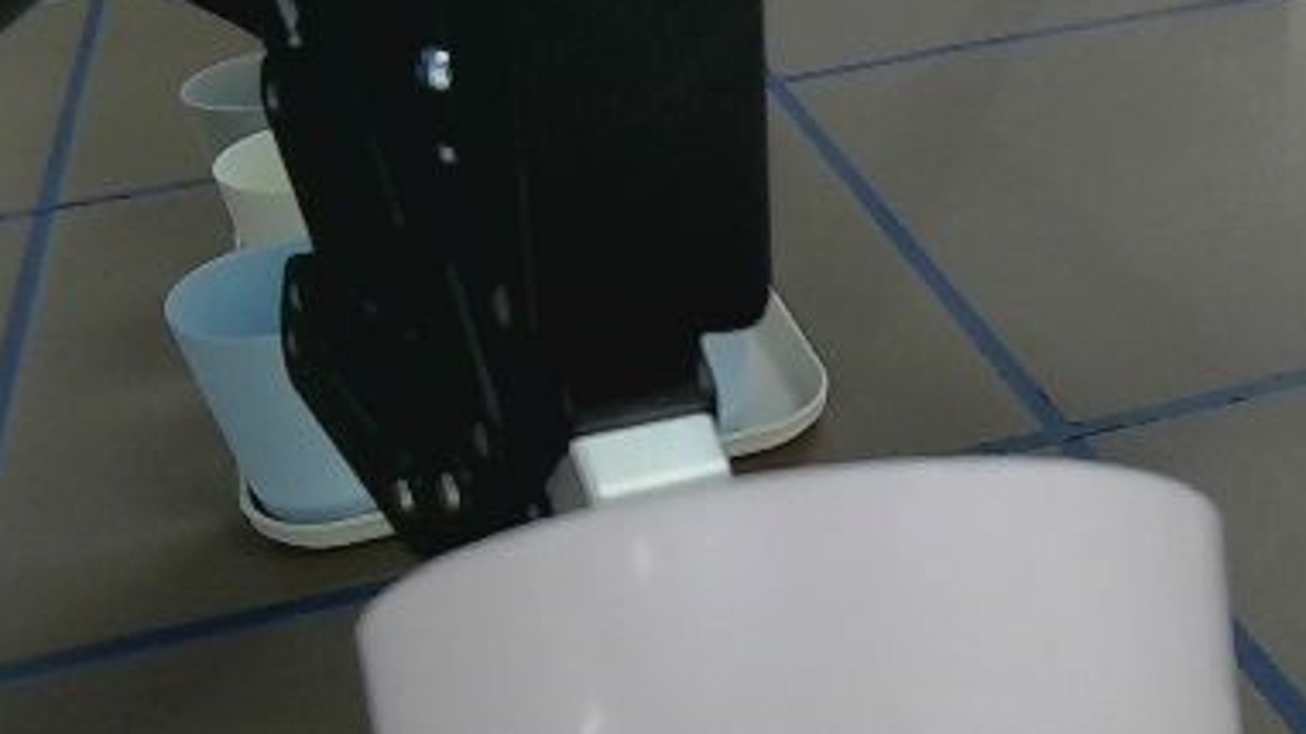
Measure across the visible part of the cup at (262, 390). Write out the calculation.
Physical size ≈ 9.8 cm
Opposite edges: (228, 253), (296, 523)
Size in pixels = √((296 - 228)² + (523 - 253)²) = 278 px
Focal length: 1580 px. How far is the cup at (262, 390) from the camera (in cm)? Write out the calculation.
Depth = focal length · physical size / size in pixels = 1580 · 9.8 / 278 = 55.7 cm
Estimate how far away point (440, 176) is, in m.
0.185
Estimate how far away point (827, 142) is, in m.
0.824
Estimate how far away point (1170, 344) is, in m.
0.632
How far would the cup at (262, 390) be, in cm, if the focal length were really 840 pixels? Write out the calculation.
Depth = focal length · physical size / size in pixels = 840 · 9.8 / 278 = 29.6 cm
